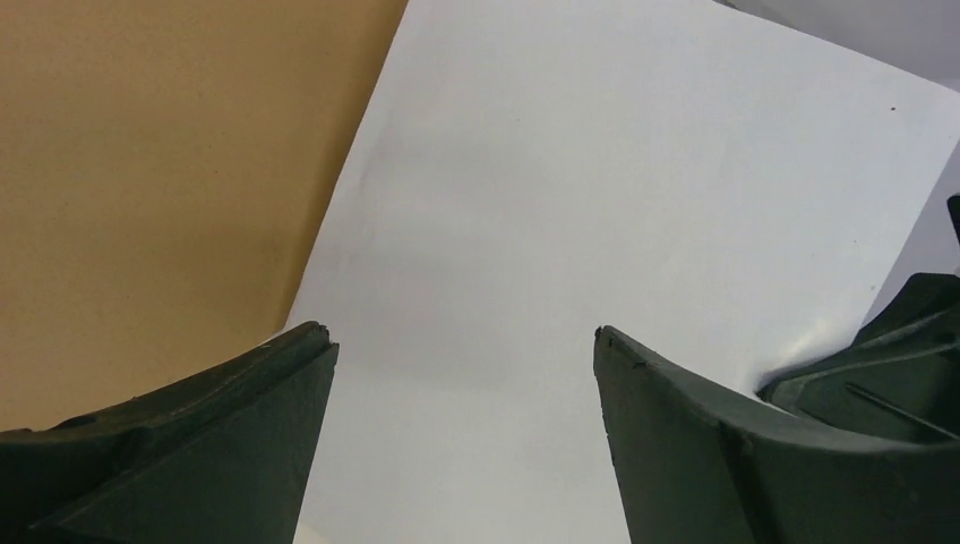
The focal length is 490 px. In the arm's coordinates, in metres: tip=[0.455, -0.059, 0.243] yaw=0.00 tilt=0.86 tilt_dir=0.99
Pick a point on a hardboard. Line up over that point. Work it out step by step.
Hardboard: pixel (157, 170)
Where the gripper would land: (297, 246)
Error right in the image ≈ -0.078 m
Error up in the image ≈ 0.051 m
Image right, in the arm's axes = (cos(yaw), sin(yaw)) = (cos(0.00), sin(0.00)) = (1.000, 0.000)
Image up, in the arm's axes = (-sin(yaw), cos(yaw)) = (0.000, 1.000)
Move = error right × image right + error up × image up = -0.078 × (1.000, 0.000) + 0.051 × (0.000, 1.000) = (-0.078, 0.051) m
Goal = tip + move = (0.455, -0.059) + (-0.078, 0.051) = (0.377, -0.008) m
Distance to move = √((-0.078)² + 0.051²) = 0.093 m
Lined up before the move (within 0.02 m)? 0.093 ≥ 0.02, so no
